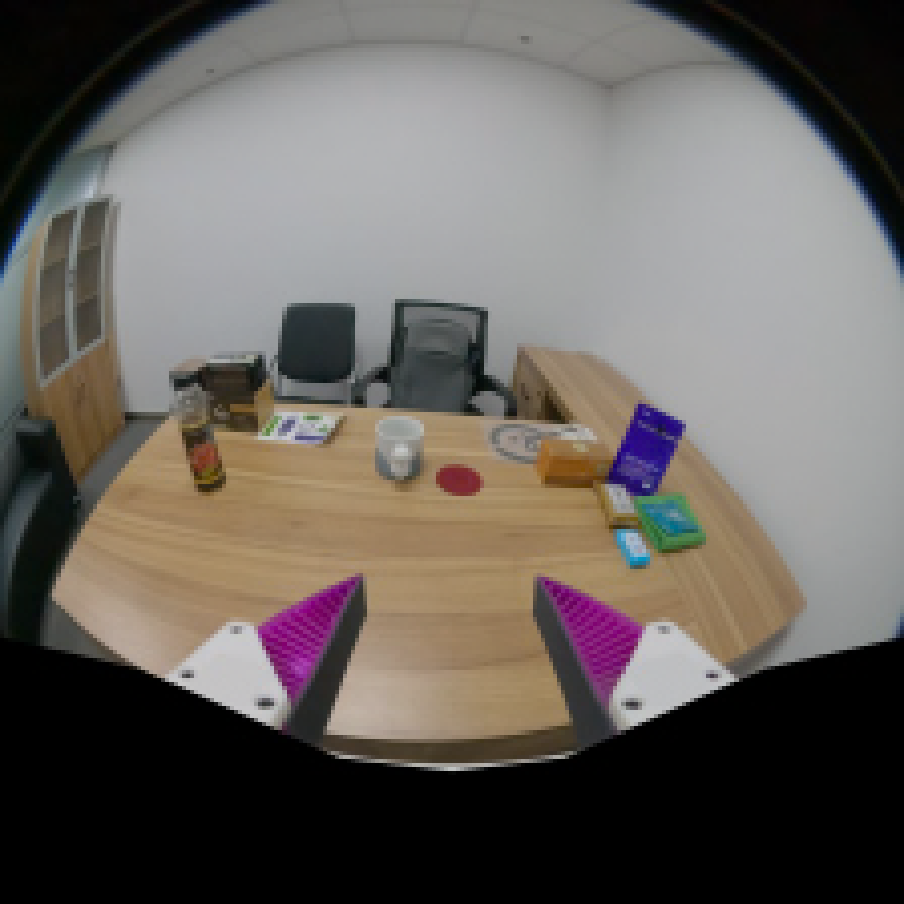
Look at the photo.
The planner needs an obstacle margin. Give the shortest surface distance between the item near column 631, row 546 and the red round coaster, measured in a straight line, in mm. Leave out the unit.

270

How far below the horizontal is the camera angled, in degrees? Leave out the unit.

34

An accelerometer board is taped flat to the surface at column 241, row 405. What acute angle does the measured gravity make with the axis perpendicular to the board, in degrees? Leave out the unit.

88

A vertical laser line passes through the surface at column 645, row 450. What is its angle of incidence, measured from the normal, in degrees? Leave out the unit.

81

